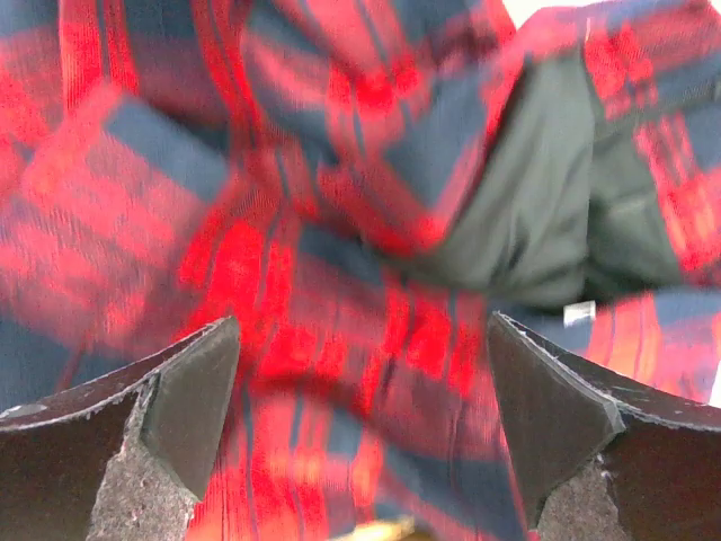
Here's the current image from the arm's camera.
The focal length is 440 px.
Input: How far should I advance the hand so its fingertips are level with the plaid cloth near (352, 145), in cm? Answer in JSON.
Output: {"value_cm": 7.2}
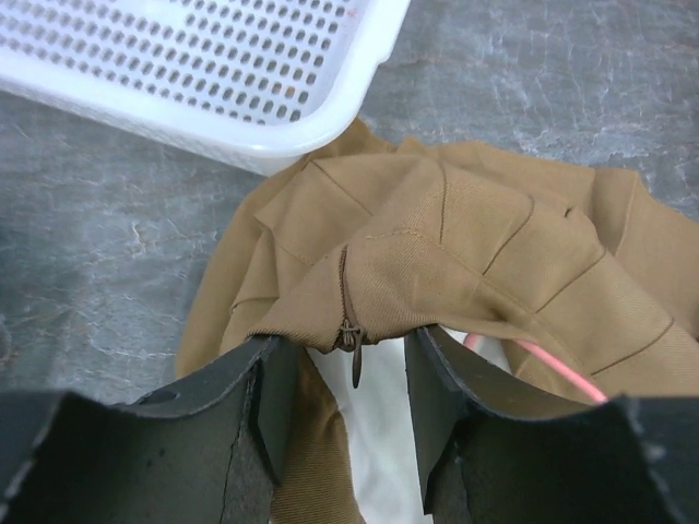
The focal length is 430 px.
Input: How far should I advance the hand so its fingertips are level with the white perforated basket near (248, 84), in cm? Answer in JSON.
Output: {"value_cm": 20.0}
